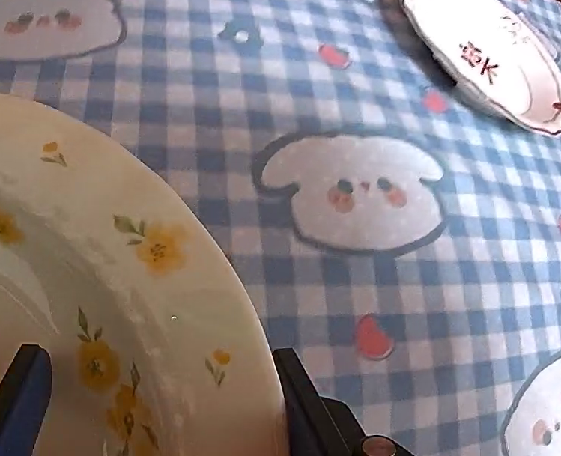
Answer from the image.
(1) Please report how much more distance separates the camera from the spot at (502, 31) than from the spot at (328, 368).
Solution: 17 cm
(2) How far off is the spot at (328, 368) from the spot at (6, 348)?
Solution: 14 cm
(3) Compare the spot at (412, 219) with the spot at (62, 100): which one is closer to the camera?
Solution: the spot at (62, 100)
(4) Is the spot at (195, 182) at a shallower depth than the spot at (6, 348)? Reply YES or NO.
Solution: NO
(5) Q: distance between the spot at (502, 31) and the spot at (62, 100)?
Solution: 38 cm
